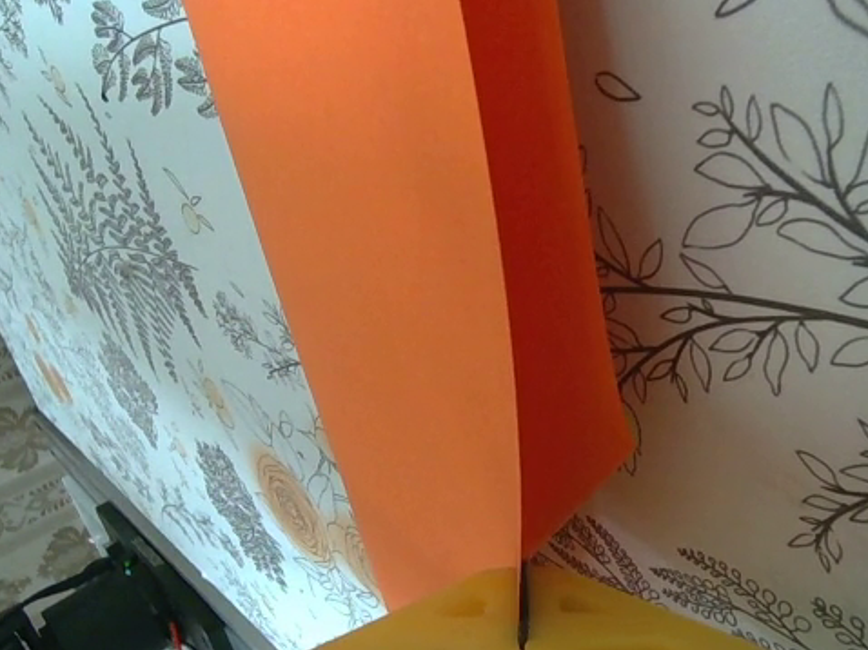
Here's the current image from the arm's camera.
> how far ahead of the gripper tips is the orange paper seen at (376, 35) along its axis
The remaining forward travel before the fingers are even with the orange paper seen at (376, 35) is 3 centimetres.
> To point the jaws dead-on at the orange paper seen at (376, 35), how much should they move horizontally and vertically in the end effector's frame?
The alignment correction needed for the orange paper seen at (376, 35) in gripper coordinates is 2 centimetres to the left and 7 centimetres up.
